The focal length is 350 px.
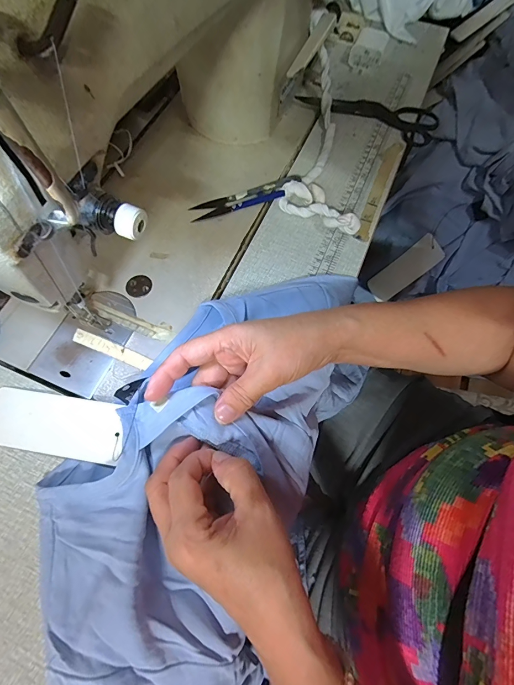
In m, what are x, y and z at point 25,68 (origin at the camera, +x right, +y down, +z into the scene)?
(-0.096, -0.113, 0.145)

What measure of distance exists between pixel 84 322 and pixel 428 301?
30.1 centimetres

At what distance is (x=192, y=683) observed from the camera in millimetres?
217

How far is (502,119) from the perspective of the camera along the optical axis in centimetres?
46.3

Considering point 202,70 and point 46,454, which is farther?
point 202,70

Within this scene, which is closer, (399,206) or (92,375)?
(92,375)

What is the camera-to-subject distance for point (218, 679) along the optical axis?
0.23 meters

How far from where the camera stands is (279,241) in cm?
35.9

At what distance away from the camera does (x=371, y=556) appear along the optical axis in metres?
0.35

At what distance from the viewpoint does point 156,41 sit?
20.0 centimetres

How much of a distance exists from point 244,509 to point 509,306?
0.28 m

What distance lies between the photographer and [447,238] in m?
0.49

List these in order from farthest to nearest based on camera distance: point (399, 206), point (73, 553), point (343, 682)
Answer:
point (399, 206) → point (73, 553) → point (343, 682)

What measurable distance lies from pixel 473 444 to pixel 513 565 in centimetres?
12.9

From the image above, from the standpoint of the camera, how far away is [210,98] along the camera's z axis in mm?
365

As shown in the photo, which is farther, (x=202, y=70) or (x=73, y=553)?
(x=202, y=70)

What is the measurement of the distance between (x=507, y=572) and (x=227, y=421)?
195 millimetres

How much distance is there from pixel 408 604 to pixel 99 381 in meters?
0.31

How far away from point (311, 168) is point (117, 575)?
16.31 inches

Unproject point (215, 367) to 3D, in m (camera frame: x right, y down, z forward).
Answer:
(-0.031, 0.019, 0.264)

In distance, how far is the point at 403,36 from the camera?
505 mm

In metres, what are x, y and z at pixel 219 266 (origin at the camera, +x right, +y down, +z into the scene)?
(-0.037, -0.075, 0.347)

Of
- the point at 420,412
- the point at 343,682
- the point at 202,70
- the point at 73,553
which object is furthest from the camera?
the point at 420,412
